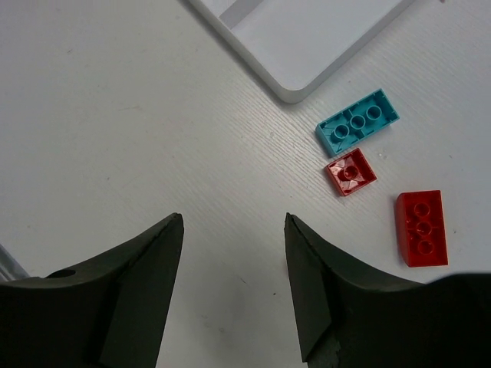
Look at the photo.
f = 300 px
(1) For a person standing where the camera is and facing the same way, which hand, right or left, is nearer to the small red lego seen at (350, 171)?
Solution: right
(2) To remove the cyan lego seen at (358, 123) from the shot by discarding one half, right or left, which half goes?
Solution: right
